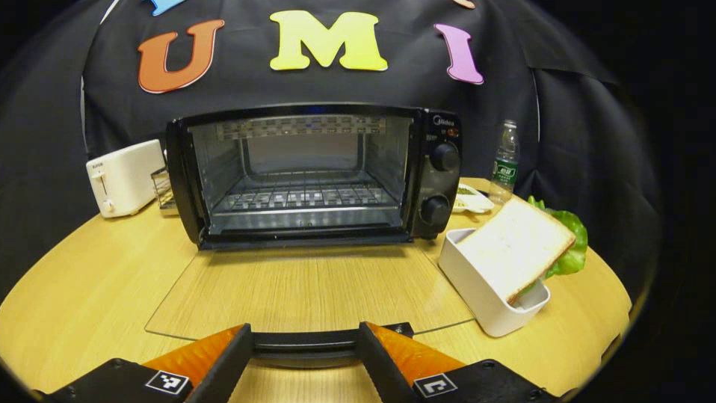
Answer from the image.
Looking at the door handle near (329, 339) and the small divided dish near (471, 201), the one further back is the small divided dish.
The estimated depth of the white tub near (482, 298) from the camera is eighteen centimetres.
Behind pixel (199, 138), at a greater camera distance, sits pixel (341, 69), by thirty-five centimetres.
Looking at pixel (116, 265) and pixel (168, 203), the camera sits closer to pixel (116, 265).
